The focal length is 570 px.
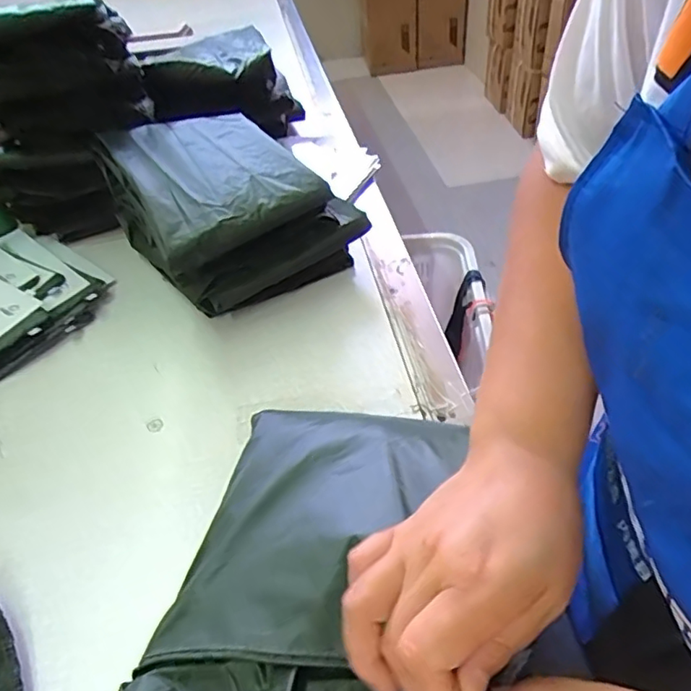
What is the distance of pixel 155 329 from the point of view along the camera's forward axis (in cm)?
62.0

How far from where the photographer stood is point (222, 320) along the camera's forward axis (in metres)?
0.636

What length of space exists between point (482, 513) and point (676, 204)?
153 millimetres

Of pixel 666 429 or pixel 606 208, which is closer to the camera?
pixel 666 429

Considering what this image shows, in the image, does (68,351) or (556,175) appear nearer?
(556,175)

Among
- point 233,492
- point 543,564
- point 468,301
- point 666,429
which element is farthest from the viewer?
point 468,301

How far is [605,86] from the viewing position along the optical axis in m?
0.277

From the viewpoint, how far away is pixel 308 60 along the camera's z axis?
1.741 m

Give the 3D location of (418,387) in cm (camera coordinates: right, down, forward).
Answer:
(6.9, 3.9, 54.0)

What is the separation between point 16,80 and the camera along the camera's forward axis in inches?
25.40

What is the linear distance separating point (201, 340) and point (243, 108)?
0.455m

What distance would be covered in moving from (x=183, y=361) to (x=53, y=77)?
36.0 centimetres

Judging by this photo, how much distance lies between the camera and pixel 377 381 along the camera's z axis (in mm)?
553

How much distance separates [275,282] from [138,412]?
0.201m

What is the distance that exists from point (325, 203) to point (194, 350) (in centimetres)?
21.7

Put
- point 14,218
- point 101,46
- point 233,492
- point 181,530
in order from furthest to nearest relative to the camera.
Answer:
point 14,218 → point 101,46 → point 181,530 → point 233,492

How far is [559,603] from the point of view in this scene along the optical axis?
24.4cm

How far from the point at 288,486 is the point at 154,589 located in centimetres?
14.1

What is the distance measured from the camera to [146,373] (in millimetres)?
579

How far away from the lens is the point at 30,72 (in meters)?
0.633

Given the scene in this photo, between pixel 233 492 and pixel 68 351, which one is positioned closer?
pixel 233 492

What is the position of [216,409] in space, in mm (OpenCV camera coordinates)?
(-122, 60, 539)

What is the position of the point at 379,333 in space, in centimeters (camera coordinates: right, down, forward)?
(3.6, -1.3, 60.2)
